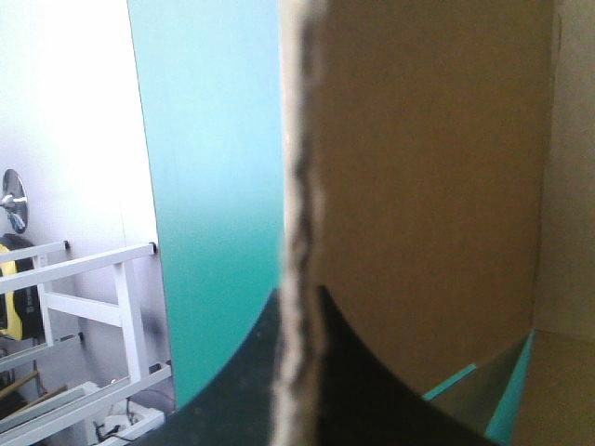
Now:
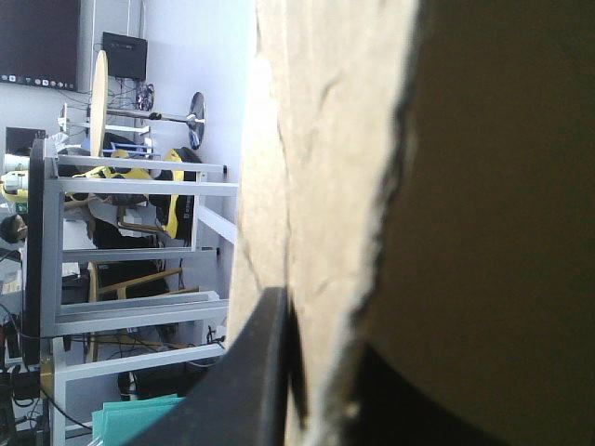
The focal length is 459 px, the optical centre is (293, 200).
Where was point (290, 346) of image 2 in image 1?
on the gripper
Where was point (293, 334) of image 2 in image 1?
on the gripper
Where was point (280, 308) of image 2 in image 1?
on the gripper
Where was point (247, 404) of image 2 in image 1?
on the gripper
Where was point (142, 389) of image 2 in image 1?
out of view
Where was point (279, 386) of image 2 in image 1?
on the gripper
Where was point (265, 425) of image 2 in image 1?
on the gripper
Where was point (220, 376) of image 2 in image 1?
on the gripper
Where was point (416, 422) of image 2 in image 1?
on the gripper
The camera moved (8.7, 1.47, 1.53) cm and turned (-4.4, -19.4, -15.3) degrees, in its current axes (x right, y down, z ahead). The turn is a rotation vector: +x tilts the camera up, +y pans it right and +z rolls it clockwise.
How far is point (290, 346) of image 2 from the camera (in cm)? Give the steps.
In image 1: it moves with the camera, so can't triangulate
Depth ≈ 9.5 cm
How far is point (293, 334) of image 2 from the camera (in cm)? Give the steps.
In image 1: it moves with the camera, so can't triangulate
Depth ≈ 9.9 cm
